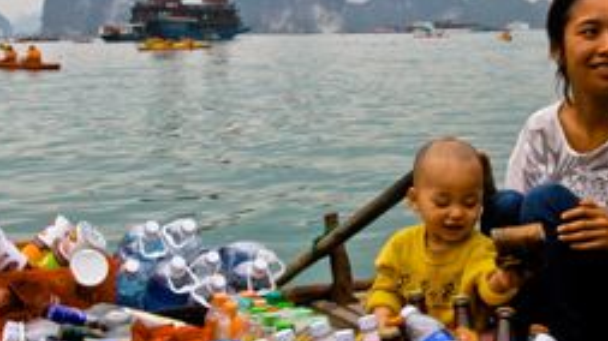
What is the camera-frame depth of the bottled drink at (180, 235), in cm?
402.3
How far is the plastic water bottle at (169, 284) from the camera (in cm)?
378.9
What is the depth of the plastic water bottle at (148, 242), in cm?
390.4
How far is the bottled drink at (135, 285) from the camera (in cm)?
378.7
